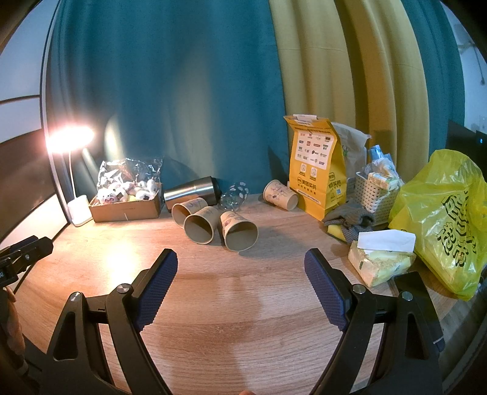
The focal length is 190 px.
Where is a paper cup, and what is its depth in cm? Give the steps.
Position in the image: (185, 209)
Opposite edges: (174, 220), (199, 197)
Size in the image = √((199 - 174)² + (220 - 197)²) = 34 px
Real size ≈ 9.2 cm
Depth = focal length × real size / size in the image = 190 × 9.2 / 34 = 51.4 cm
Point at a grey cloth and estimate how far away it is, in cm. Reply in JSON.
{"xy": [354, 218], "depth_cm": 33.1}
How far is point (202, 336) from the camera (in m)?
0.21
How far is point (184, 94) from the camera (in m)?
0.48
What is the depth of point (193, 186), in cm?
53.7
